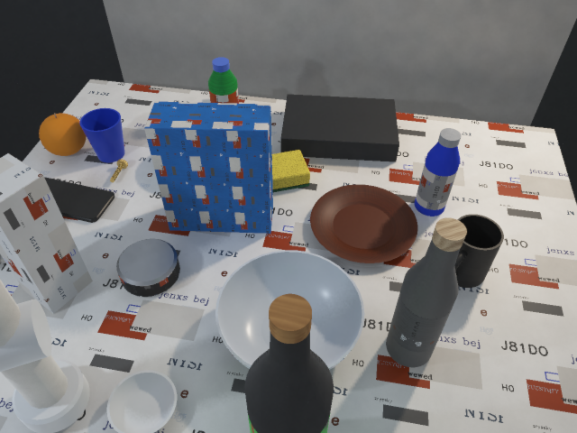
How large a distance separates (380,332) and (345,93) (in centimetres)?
67.9

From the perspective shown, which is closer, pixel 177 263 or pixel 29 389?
pixel 29 389

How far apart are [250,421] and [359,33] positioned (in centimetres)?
87.3

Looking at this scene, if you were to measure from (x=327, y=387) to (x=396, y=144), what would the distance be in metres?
0.563

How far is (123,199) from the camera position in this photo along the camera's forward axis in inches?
33.37

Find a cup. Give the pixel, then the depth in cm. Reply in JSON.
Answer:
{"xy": [105, 139], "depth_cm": 86.6}

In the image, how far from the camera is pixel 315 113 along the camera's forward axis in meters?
0.951

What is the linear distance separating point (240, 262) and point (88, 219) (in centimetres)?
25.9

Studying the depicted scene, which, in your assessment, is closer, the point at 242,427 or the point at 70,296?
the point at 242,427

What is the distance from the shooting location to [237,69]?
1197 millimetres

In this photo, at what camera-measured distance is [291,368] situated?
0.376 meters

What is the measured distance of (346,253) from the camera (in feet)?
2.474

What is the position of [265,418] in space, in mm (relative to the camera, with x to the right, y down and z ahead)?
(-19, 162, 408)

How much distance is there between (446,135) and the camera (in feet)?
2.404

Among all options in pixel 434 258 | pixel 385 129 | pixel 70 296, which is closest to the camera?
pixel 434 258

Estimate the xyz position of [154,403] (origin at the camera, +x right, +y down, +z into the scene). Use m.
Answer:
(-0.160, 0.224, 0.606)

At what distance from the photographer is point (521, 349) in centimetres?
66.2

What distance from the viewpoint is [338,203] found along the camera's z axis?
83.2 centimetres

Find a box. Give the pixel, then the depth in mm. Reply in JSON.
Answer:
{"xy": [213, 165], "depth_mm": 698}
